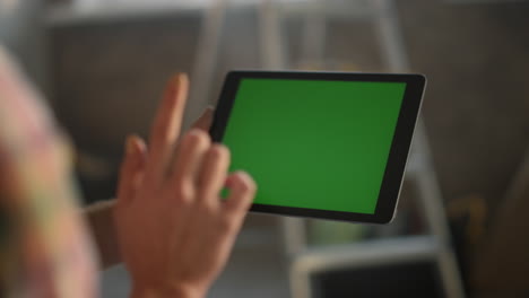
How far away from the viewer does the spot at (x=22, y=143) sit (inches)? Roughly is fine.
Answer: About 23 in
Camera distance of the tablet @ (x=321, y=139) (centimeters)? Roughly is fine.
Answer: About 104 cm
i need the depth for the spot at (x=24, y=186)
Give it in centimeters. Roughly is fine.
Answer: About 58 cm
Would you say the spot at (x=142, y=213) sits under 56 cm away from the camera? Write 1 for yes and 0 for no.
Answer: 0
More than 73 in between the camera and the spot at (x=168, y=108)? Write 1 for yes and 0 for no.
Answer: 0
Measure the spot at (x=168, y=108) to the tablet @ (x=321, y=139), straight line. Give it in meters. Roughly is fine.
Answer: About 0.26 m
